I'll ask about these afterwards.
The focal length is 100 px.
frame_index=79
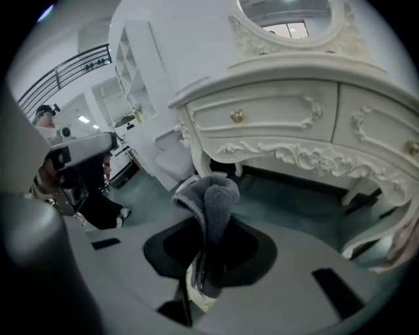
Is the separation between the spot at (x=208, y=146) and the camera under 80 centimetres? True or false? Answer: True.
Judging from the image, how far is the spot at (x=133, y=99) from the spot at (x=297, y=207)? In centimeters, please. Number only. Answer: 225.0
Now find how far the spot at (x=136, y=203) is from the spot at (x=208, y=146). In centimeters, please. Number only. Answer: 139.5
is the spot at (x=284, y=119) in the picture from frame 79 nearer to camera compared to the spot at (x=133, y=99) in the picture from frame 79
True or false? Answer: True.
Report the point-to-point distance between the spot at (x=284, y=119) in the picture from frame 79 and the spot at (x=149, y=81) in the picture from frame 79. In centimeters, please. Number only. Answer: 109.3
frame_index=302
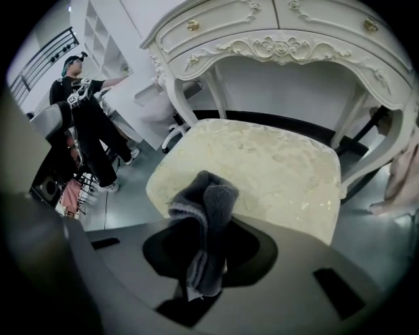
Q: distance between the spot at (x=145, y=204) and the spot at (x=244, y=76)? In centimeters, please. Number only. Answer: 125.7
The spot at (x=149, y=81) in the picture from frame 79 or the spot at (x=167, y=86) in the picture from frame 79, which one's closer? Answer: spot at (x=149, y=81) in the picture from frame 79
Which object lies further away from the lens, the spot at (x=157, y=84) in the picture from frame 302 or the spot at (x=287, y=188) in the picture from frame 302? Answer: spot at (x=157, y=84) in the picture from frame 302
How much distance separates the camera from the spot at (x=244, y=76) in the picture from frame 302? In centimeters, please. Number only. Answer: 51.4
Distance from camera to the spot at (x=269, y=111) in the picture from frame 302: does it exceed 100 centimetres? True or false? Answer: False.
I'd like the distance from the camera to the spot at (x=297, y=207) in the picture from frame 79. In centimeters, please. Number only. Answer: 53.9
